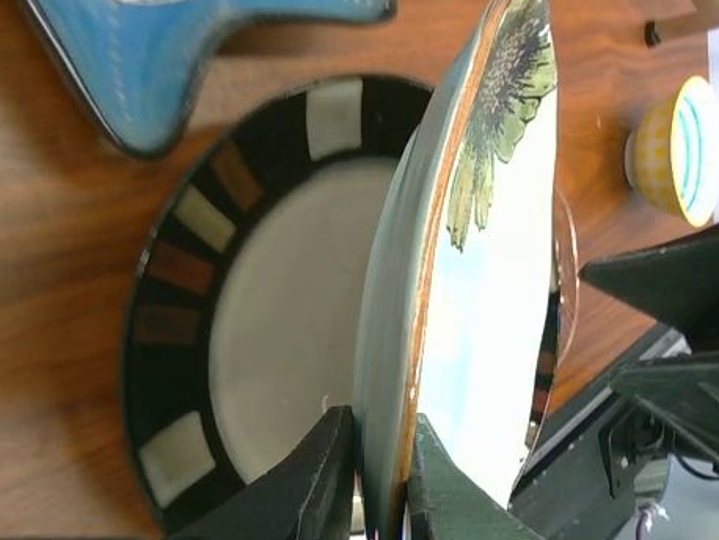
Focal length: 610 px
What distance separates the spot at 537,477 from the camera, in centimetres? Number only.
43.7

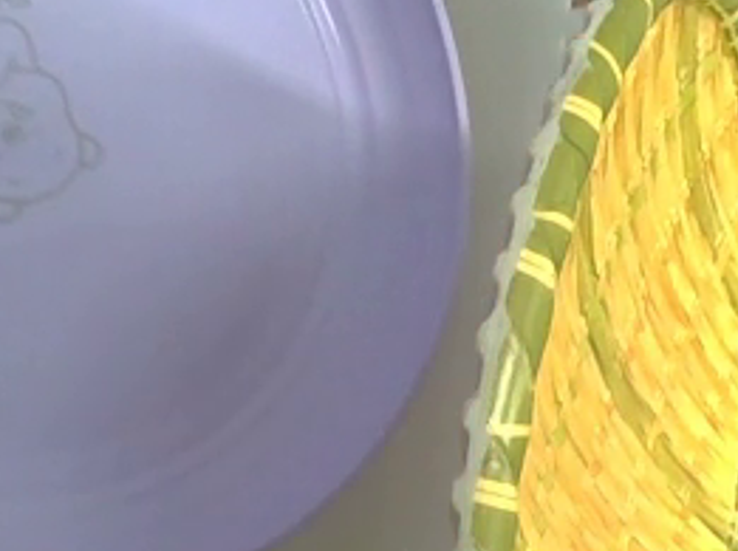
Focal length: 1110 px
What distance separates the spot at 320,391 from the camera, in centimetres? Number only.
24.3

